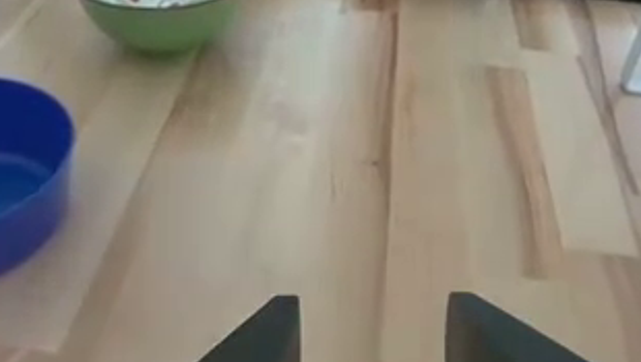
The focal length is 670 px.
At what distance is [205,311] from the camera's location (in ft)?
1.009

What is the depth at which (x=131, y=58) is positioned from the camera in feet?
1.510

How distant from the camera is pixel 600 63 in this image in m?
0.499

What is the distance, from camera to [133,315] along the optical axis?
30.3 centimetres

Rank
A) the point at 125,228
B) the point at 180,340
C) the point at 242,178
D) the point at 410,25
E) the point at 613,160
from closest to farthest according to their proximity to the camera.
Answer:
the point at 180,340
the point at 125,228
the point at 242,178
the point at 613,160
the point at 410,25

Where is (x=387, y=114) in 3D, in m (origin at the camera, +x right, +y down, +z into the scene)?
(0.043, -0.042, 0.432)

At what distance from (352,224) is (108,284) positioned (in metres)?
0.126

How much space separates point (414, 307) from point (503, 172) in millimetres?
120

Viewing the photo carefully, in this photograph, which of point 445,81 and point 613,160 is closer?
point 613,160

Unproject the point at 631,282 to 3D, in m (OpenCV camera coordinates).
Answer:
(0.158, 0.052, 0.339)

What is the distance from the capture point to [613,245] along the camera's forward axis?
1.177 feet

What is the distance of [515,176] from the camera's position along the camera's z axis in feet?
1.295

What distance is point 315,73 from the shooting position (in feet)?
1.515

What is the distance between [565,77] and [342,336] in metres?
0.279

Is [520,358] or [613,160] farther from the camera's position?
[613,160]

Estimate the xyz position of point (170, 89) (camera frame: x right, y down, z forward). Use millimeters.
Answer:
(-96, -58, 436)

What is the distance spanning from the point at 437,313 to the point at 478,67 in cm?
22.7

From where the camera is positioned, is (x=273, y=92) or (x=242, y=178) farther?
(x=273, y=92)

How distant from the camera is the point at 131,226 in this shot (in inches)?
13.54

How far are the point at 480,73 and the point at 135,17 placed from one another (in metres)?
0.235

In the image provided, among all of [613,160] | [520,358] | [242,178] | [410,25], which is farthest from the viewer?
[410,25]

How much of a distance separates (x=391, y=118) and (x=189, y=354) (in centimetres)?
20.7

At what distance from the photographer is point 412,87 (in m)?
0.457
